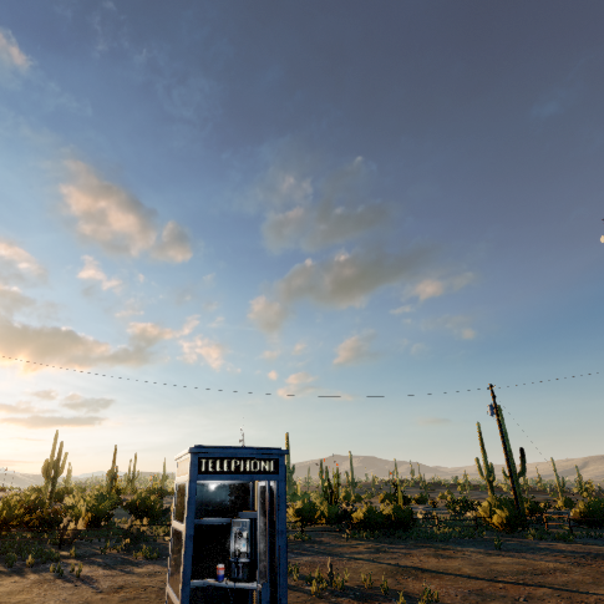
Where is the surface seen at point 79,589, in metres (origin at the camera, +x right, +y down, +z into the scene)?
(-5.54, 7.26, 9.03)

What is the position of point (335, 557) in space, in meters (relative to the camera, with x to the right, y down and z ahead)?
(1.18, 9.55, 13.95)

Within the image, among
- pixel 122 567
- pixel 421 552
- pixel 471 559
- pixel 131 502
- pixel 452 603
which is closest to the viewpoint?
pixel 452 603

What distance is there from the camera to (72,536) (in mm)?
15308

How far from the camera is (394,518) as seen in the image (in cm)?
2136

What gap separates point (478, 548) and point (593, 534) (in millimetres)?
10926

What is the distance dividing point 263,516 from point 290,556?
492 inches

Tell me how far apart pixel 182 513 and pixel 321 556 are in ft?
42.5

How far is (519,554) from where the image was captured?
1494 cm

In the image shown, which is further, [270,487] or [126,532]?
[126,532]

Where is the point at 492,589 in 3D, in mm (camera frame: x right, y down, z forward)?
(4714, 7333, 9675)

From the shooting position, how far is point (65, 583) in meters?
9.51

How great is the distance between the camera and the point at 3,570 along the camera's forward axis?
10796mm

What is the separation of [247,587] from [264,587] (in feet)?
1.84

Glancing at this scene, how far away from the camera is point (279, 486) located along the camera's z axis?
388 centimetres

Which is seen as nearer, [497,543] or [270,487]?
[270,487]

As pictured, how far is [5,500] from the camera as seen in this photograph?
1802cm

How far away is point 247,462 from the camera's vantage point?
3.85 meters

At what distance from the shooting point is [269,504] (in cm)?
376

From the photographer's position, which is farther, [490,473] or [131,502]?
[490,473]

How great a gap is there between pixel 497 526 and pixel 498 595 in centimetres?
1824

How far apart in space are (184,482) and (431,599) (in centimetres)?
725

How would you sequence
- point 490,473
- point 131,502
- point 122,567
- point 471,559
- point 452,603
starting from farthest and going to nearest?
point 490,473 → point 131,502 → point 471,559 → point 122,567 → point 452,603
